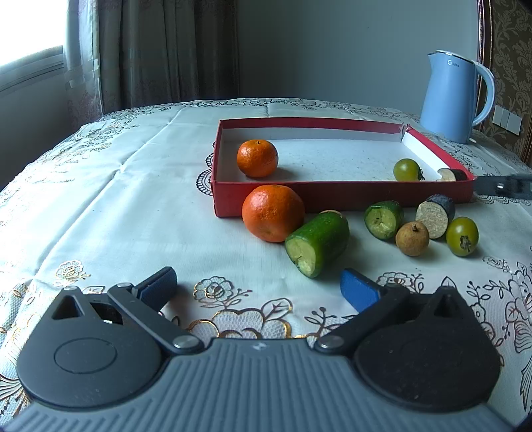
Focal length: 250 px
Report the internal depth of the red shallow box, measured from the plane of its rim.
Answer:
About 3.2 centimeters.
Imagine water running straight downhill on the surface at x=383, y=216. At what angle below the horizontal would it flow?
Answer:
About 79 deg.
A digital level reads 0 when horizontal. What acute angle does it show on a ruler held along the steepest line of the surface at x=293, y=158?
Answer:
About 0 deg.
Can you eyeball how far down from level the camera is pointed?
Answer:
About 37 deg.
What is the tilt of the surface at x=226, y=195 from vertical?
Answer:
About 0 deg.
